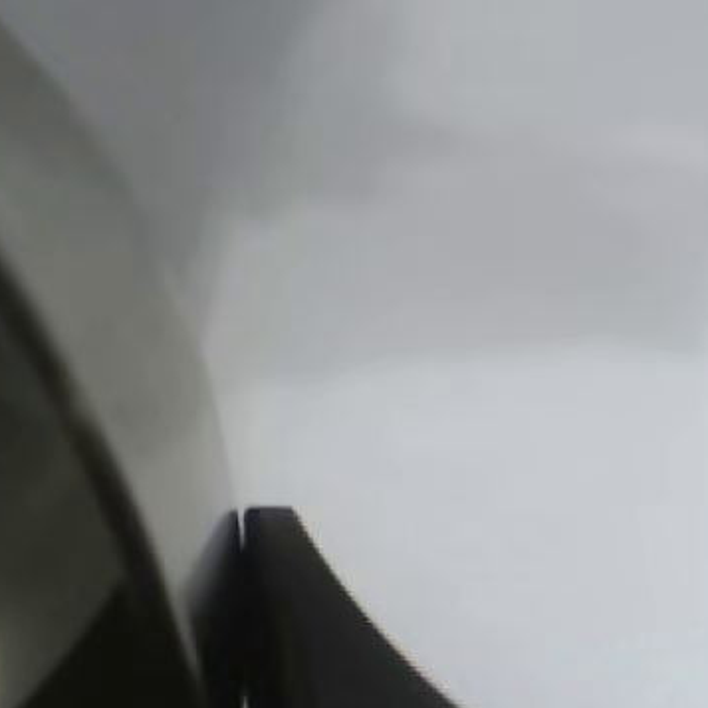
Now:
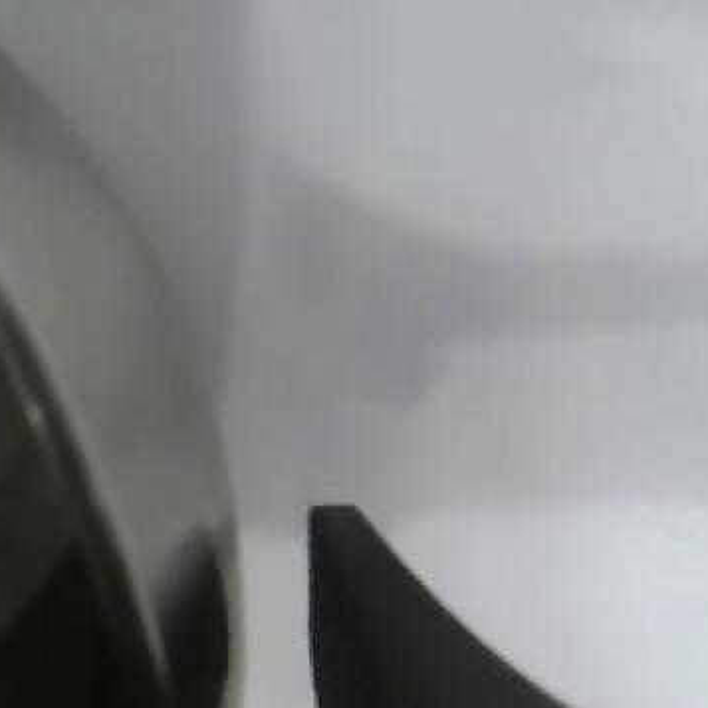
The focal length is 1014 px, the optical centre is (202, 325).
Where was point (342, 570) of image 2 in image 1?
on the gripper
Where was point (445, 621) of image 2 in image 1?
on the gripper
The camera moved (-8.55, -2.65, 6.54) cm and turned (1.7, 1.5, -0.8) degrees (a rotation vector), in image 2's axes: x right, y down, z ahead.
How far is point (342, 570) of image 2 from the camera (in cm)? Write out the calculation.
Same point in image 1: it moves with the camera, so can't triangulate
Estimated depth ≈ 10.0 cm
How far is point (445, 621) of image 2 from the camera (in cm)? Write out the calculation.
Same point in image 1: it moves with the camera, so can't triangulate
Estimated depth ≈ 9.1 cm
